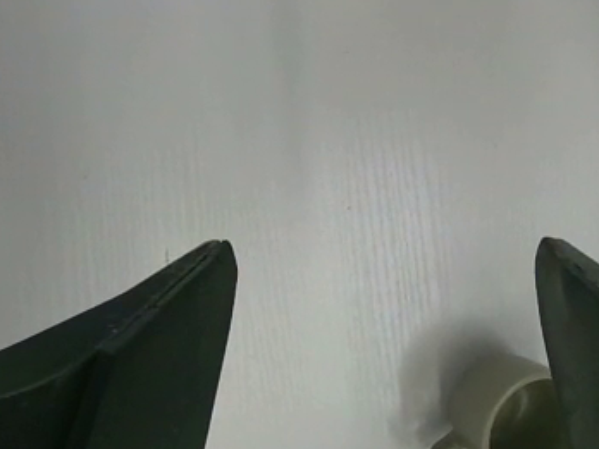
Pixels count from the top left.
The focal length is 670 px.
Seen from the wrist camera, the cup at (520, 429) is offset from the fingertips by 8 cm right.
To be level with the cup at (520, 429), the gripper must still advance 5 cm.
